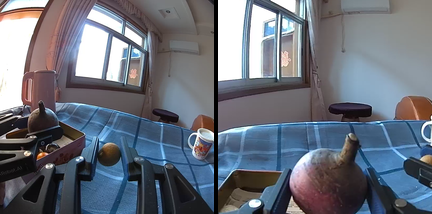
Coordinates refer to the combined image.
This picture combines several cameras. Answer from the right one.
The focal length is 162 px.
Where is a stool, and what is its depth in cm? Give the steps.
Location: (349, 110)
Opposite edges: (328, 112), (372, 112)
Size in the image = 372 - 328 = 44 px
True size ≈ 57.8 cm
Depth = focal length * true size / size in the image = 162 * 57.8 / 44 = 212.8 cm
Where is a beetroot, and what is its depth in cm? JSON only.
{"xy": [329, 185], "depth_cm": 8.2}
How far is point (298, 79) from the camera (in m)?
2.209
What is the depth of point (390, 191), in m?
0.086
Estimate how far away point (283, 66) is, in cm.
190.3
